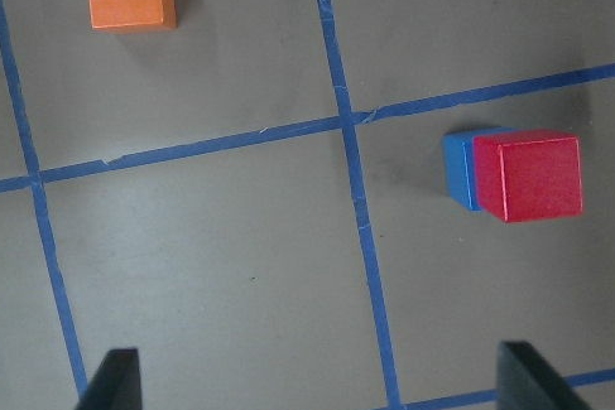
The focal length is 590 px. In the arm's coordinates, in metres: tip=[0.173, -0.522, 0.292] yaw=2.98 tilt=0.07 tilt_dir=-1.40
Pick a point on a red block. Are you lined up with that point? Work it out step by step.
Red block: pixel (528, 170)
Going straight down, the gripper lands at: (297, 204)
Offset right in the image: about 0.136 m
Offset up in the image: about 0.032 m
Image right, in the arm's axes = (cos(yaw), sin(yaw)) = (cos(2.98), sin(2.98)) = (-0.987, 0.161)
Image up, in the arm's axes = (-sin(yaw), cos(yaw)) = (-0.161, -0.987)
Move = offset right * image right + offset up * image up = 0.136 * (-0.987, 0.161) + 0.032 * (-0.161, -0.987) = (-0.139, -0.010) m
New position = tip + move = (0.173, -0.522) + (-0.139, -0.010) = (0.034, -0.532) m
Distance to move = sqrt((-0.139)^2 + (-0.010)^2) = 0.139 m
Lined up (within 0.02 m)? 0.139 >= 0.02, so no
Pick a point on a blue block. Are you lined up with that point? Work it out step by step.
Blue block: pixel (459, 145)
Going straight down, the gripper lands at: (297, 204)
Offset right in the image: about 0.111 m
Offset up in the image: about 0.044 m
Image right, in the arm's axes = (cos(yaw), sin(yaw)) = (cos(2.98), sin(2.98)) = (-0.987, 0.161)
Image up, in the arm's axes = (-sin(yaw), cos(yaw)) = (-0.161, -0.987)
Move = offset right * image right + offset up * image up = 0.111 * (-0.987, 0.161) + 0.044 * (-0.161, -0.987) = (-0.117, -0.026) m
New position = tip + move = (0.173, -0.522) + (-0.117, -0.026) = (0.056, -0.548) m
Distance to move = sqrt((-0.117)^2 + (-0.026)^2) = 0.120 m
Lined up (within 0.02 m)? 0.120 >= 0.02, so no
